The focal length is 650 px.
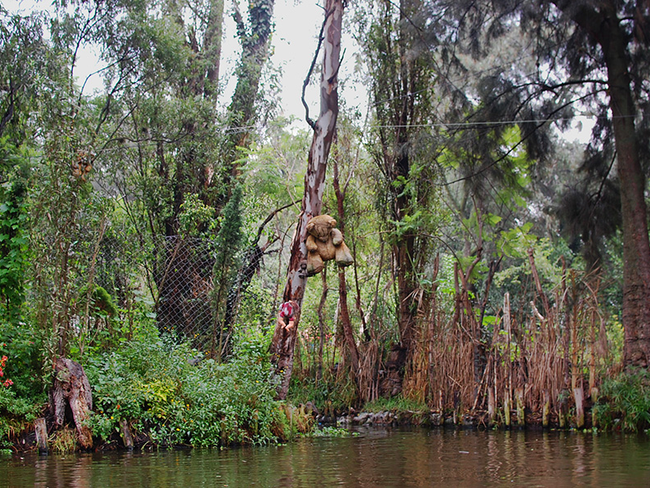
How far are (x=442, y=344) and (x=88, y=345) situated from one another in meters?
5.48

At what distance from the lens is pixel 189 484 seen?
386 centimetres

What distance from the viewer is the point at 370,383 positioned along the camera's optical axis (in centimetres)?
1198

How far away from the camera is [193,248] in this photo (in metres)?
10.1

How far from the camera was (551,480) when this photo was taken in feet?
12.8

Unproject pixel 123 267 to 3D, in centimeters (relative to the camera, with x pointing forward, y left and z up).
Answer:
(943, 290, -34)

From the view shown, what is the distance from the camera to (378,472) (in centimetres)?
451

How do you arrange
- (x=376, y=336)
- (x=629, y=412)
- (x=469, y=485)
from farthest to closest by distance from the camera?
(x=376, y=336) → (x=629, y=412) → (x=469, y=485)

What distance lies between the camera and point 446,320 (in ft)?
35.9

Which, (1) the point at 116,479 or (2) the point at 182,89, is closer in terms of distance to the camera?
(1) the point at 116,479

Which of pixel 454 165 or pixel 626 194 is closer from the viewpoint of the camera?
pixel 626 194

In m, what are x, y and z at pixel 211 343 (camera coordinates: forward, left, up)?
(9.37, 1.63, -1.43)

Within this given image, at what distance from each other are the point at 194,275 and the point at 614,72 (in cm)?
760

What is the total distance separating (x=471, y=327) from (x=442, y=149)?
3299 millimetres

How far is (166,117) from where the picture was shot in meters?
13.6

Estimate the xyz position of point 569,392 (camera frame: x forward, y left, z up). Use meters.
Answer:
(9.10, -3.42, -2.08)

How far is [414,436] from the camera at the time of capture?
8.55m

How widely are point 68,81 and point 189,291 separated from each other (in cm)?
408

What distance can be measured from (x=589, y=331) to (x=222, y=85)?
395 inches

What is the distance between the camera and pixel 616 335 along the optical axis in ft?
41.5

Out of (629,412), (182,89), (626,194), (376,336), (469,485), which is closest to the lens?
(469,485)

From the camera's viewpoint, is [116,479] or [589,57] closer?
[116,479]

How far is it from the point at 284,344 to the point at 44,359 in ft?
9.84
